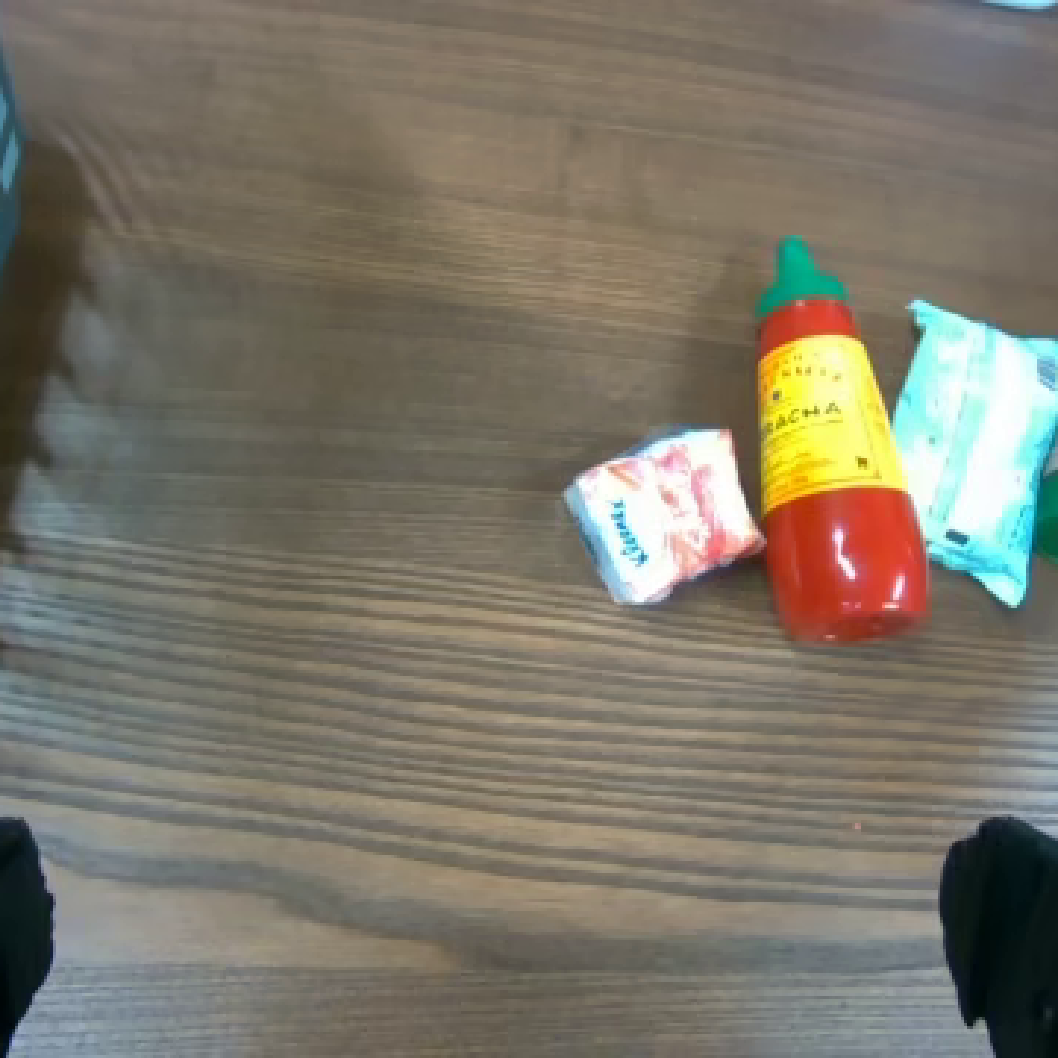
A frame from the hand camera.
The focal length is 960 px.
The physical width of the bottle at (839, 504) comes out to 51 millimeters.
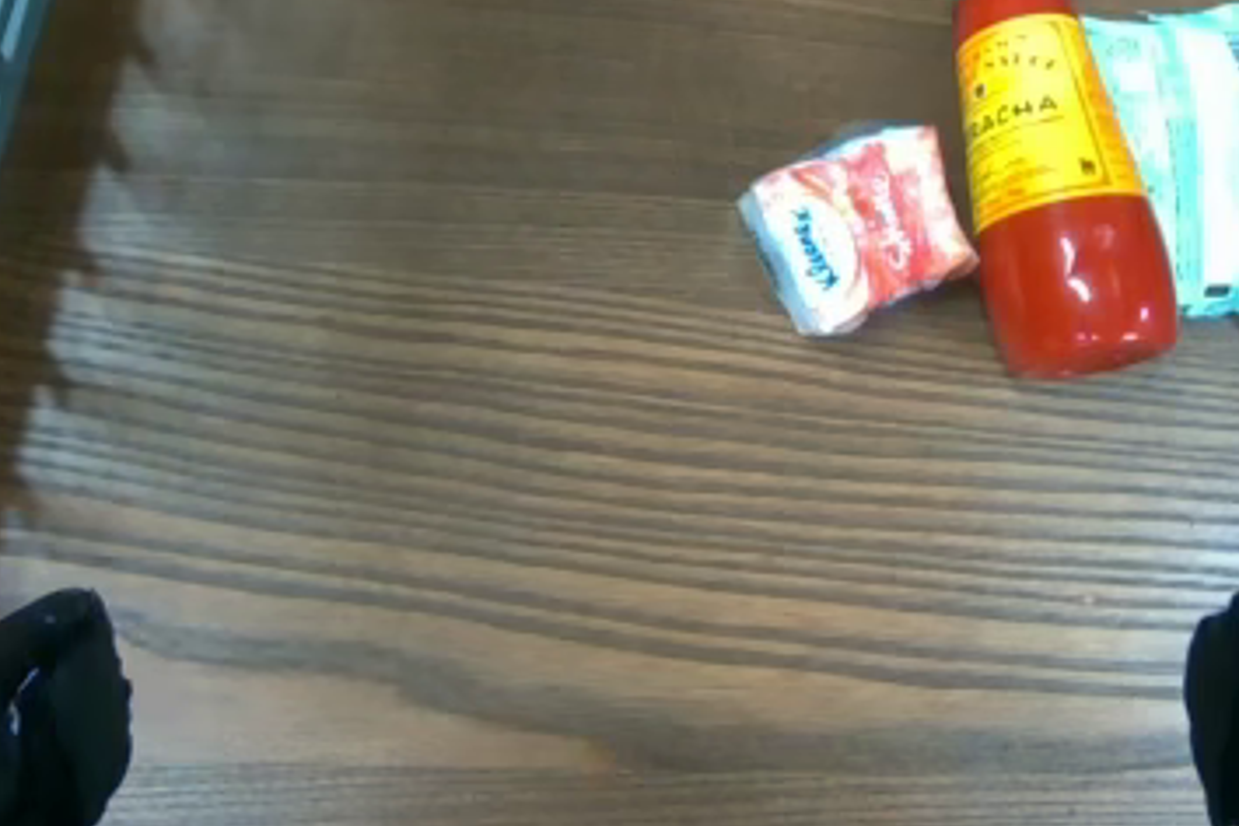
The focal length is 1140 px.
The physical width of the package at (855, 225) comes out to 66 millimeters.
